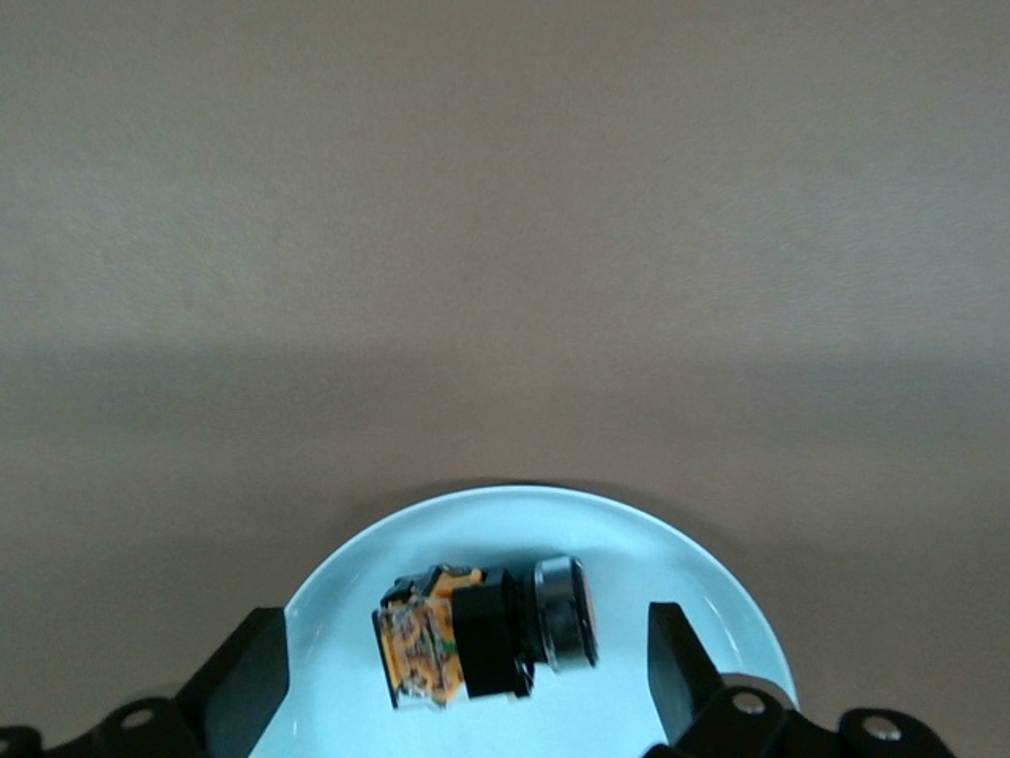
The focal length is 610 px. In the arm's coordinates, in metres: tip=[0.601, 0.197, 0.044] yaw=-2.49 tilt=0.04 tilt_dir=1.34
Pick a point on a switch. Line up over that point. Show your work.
Switch: pixel (482, 630)
Where the gripper would land: (485, 547)
Gap right in the image ≈ 0.001 m
Gap up in the image ≈ -0.015 m
Image right, in the arm's axes = (cos(yaw), sin(yaw)) = (cos(-2.49), sin(-2.49)) = (-0.795, -0.606)
Image up, in the arm's axes = (-sin(yaw), cos(yaw)) = (0.606, -0.795)
Move = gap right × image right + gap up × image up = 0.001 × (-0.795, -0.606) + (-0.015) × (0.606, -0.795) = (-0.010, 0.011) m
New position = tip + move = (0.601, 0.197) + (-0.010, 0.011) = (0.591, 0.208) m
Distance to move = √((-0.010)² + 0.011²) = 0.015 m
Lined up already (within 0.02 m)? 0.015 < 0.02, so yes
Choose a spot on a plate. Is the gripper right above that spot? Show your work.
Plate: pixel (693, 577)
Where the gripper would land: (485, 547)
Gap right in the image ≈ 0.071 m
Gap up in the image ≈ -0.009 m
Image right, in the arm's axes = (cos(yaw), sin(yaw)) = (cos(-2.49), sin(-2.49)) = (-0.795, -0.606)
Image up, in the arm's axes = (-sin(yaw), cos(yaw)) = (0.606, -0.795)
Move = gap right × image right + gap up × image up = 0.071 × (-0.795, -0.606) + (-0.009) × (0.606, -0.795) = (-0.062, -0.036) m
New position = tip + move = (0.601, 0.197) + (-0.062, -0.036) = (0.539, 0.161) m
Distance to move = √((-0.062)² + (-0.036)²) = 0.072 m
Lined up (within 0.02 m)? 0.072 ≥ 0.02, so no
